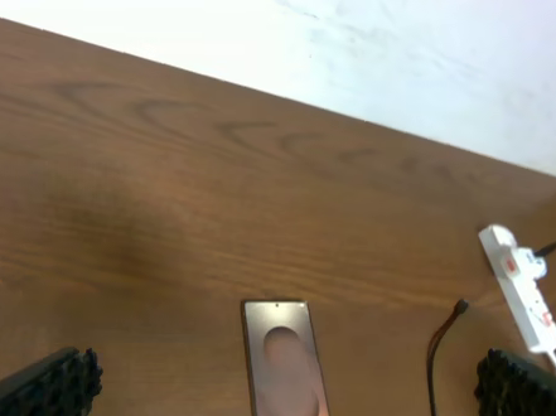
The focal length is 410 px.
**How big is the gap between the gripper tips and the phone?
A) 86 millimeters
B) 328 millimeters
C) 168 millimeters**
B

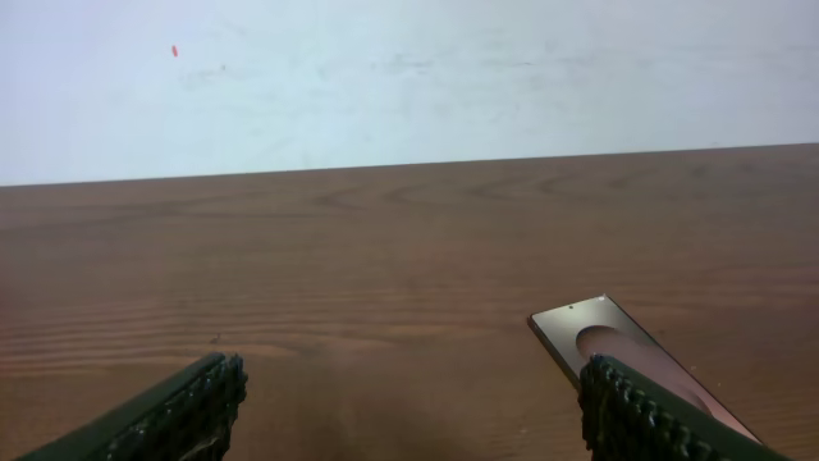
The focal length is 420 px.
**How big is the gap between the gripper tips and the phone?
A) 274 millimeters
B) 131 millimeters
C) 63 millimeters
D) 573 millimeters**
A

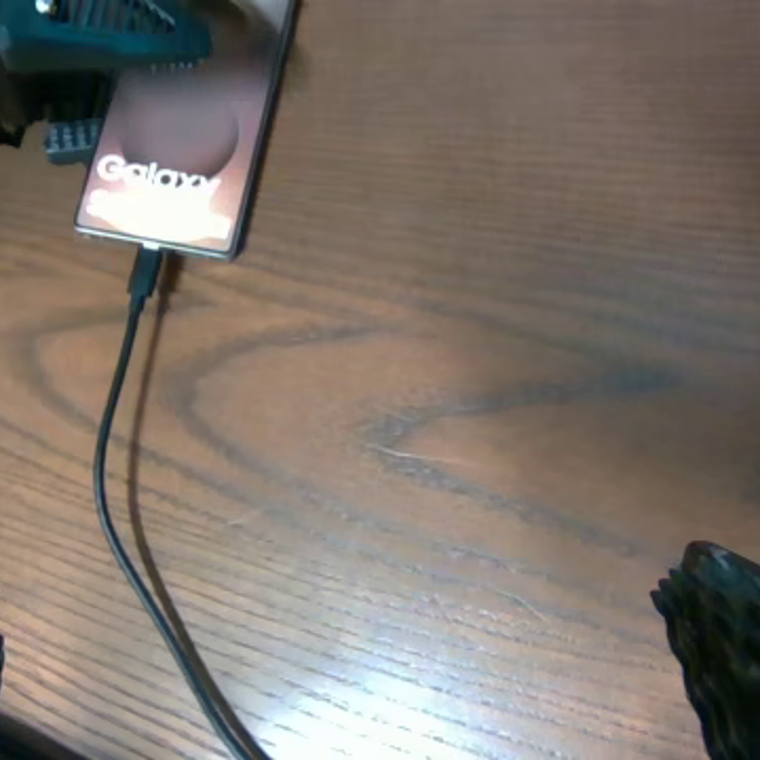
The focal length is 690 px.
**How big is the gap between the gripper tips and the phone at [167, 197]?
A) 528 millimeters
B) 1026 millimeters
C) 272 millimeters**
C

